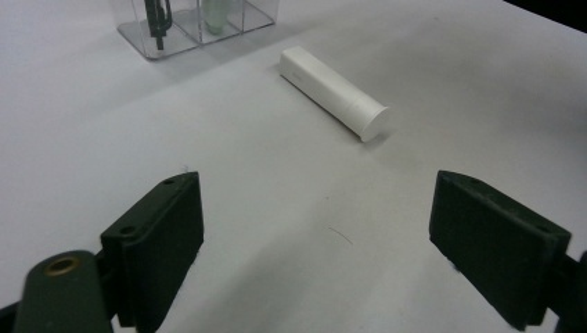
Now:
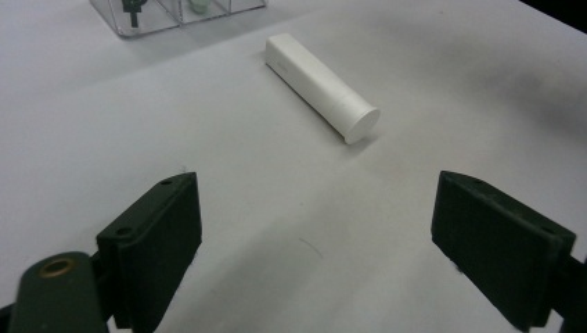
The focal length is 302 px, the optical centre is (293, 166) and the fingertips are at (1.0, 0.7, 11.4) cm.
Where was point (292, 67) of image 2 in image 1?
[306, 76]
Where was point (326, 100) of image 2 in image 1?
[340, 104]
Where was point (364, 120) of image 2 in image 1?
[377, 119]
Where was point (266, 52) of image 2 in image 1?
[281, 64]
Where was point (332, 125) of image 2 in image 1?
[348, 126]
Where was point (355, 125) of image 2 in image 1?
[369, 124]
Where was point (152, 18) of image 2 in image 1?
[175, 41]
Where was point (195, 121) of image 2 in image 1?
[222, 130]
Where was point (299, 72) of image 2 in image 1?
[314, 80]
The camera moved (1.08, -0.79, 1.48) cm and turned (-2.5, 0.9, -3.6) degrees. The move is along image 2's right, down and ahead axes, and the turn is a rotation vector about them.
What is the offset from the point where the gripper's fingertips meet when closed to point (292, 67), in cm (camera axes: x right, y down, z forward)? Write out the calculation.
Match in image 1: (306, 76)
Lens distortion: small
Without the rotation = (306, 76) rotated by (2.5, -0.9, 3.6) degrees = (308, 62)
Shift in x = 308 − 292 = 16 px
Pixels from centre = 308 − 293 = 15 px
Depth = (focal length × move right − pixels from centre × move ahead) ÷ shift = (302 × 1.08 − 15 × 1.48) ÷ 16 = (326.16 − 22.2) ÷ 16 = 303.96 ÷ 16 = 19.0 cm
Right of the camera = (x − centre x) × depth ÷ focal length = (292 − 293) × 19.0 ÷ 302 = -0.1 cm
Down from the camera = (y − centre y) × depth ÷ focal length = (67 − 166) × 19.0 ÷ 302 = -6.2 cm
Offset = (right, down, depth) − fingertips = (-0.1, -6.2, 19.0) − (1.0, 0.7, 11.4) = (-1.1, -6.9, 7.6) cm
Between the fingers? no
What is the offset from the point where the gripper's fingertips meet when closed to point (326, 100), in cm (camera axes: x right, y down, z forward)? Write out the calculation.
Match in image 1: (340, 104)
Lens distortion: small
Without the rotation = (340, 104) rotated by (2.5, -0.9, 3.6) degrees = (340, 93)
Shift in x = 340 − 326 = 14 px
Pixels from centre = 340 − 293 = 47 px
Depth = (focal length × move right − pixels from centre × move ahead) ÷ shift = (302 × 1.08 − 47 × 1.48) ÷ 14 = (326.16 − 69.56) ÷ 14 = 256.6 ÷ 14 = 18.3 cm
Right of the camera = (x − centre x) × depth ÷ focal length = (326 − 293) × 18.3 ÷ 302 = 2.0 cm
Down from the camera = (y − centre y) × depth ÷ focal length = (100 − 166) × 18.3 ÷ 302 = -4.0 cm
Offset = (right, down, depth) − fingertips = (2.0, -4.0, 18.3) − (1.0, 0.7, 11.4) = (1.0, -4.7, 6.9) cm
Between the fingers? no
